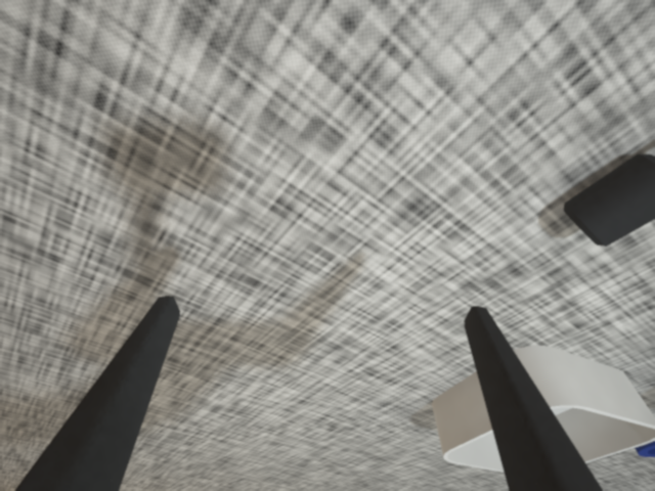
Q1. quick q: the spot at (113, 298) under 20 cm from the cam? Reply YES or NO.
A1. NO

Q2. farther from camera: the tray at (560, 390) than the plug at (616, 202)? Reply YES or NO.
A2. YES

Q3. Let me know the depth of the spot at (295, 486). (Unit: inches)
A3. 22.7 in

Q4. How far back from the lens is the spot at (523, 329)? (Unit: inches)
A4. 10.5 in

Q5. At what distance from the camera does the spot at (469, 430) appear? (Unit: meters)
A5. 0.297 m

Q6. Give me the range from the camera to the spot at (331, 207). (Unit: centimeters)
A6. 19.0 cm

